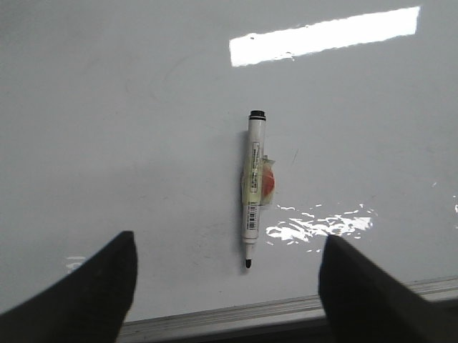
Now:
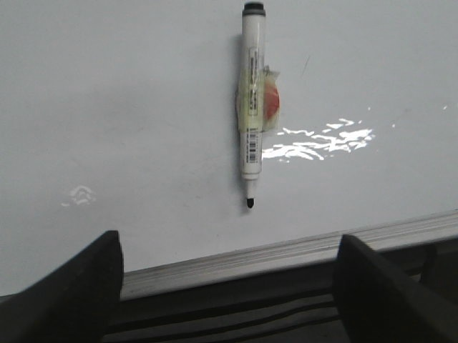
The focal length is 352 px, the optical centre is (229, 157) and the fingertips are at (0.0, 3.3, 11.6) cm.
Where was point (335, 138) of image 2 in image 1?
[318, 215]
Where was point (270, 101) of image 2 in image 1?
[267, 182]
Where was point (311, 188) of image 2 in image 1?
[298, 254]
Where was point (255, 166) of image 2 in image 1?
[254, 232]
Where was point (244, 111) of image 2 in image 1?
[247, 189]
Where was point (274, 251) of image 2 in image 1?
[266, 309]
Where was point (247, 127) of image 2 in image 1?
[248, 201]
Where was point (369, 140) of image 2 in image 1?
[345, 218]
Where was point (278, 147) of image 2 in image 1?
[272, 219]
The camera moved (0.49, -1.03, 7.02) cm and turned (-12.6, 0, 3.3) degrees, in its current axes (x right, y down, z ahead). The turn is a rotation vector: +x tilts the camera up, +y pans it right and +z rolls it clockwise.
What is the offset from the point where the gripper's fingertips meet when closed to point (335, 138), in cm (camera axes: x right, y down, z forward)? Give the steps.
Match in image 1: (318, 215)
Lens distortion: small
With the camera's turn undone = (318, 215) rotated by (12.6, 0, -3.3) degrees = (318, 132)
Parallax in x = 318 - 335 = -17 px
Pixels from centre = 318 - 229 = 89 px
Depth = (focal length * move right - pixels from centre * move ahead) / parallax = (352 * 0.49 - 89 * 7.02) / (-17) = (172.48 - 624.78) / (-17) = -452.3 / (-17) = 26.6 cm
Right of the camera = (x - centre x) * depth / focal length = (335 - 229) * 26.6 / 352 = 8.0 cm
Down from the camera = (y - centre y) * depth / focal length = (138 - 157) * 26.6 / 352 = -1.4 cm
Offset = (right, down, depth) - fingertips = (8.0, -1.4, 26.6) - (0.0, 3.3, 11.6) = (8.0, -4.7, 15.0) cm
Between the fingers? no
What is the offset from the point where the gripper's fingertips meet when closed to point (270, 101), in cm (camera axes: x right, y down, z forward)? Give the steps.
Match in image 1: (267, 182)
Lens distortion: small
With the camera's turn undone = (267, 182) rotated by (12.6, 0, -3.3) degrees = (266, 102)
Parallax in x = 266 - 270 = -4 px, too small to triangulate
Depth by eye ~ 24.2 cm
Right of the camera = (x - centre x) * depth / focal length = (270 - 229) * 24.2 / 352 = 2.8 cm
Down from the camera = (y - centre y) * depth / focal length = (101 - 157) * 24.2 / 352 = -3.9 cm
Offset = (right, down, depth) - fingertips = (2.8, -3.9, 24.2) - (0.0, 3.3, 11.6) = (2.8, -7.2, 12.6) cm
Between the fingers? no
